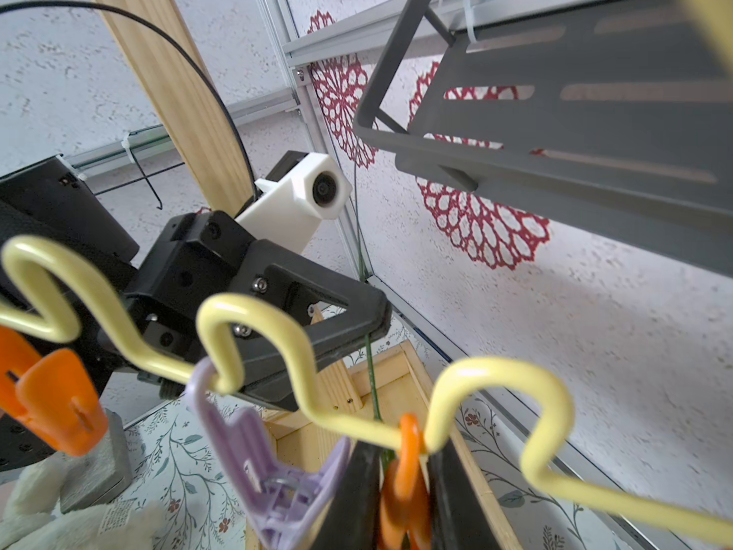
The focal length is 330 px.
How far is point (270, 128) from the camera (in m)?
0.593
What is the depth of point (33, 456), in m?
0.186
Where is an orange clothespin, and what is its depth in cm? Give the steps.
Location: (403, 515)
Endpoints: (381, 491), (427, 491)
Size in pixels = 427 - 381 = 46 px
Actual size ≈ 1.0 cm
Distance = focal length * actual size / size in pixels = 330 * 1.0 / 46 = 7.2 cm
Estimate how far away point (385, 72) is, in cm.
22.0
